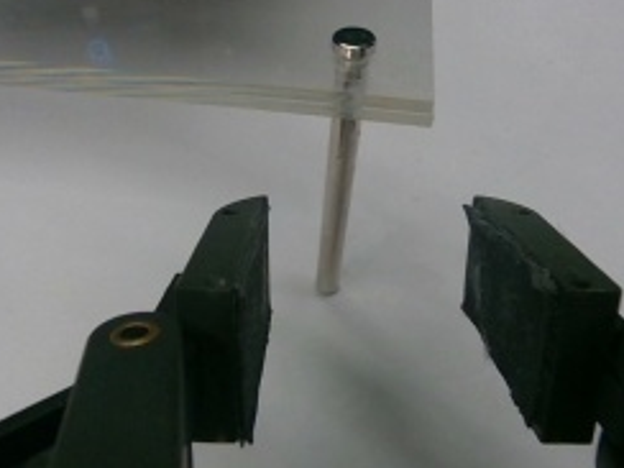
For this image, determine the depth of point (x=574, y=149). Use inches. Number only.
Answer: 6.7
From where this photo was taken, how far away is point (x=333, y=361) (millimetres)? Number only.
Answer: 136
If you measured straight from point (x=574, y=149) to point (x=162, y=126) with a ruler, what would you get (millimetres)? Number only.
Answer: 129
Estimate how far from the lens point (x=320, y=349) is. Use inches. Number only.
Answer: 5.4
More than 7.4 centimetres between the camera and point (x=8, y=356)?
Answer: Yes
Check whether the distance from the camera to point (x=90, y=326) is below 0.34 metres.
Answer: Yes
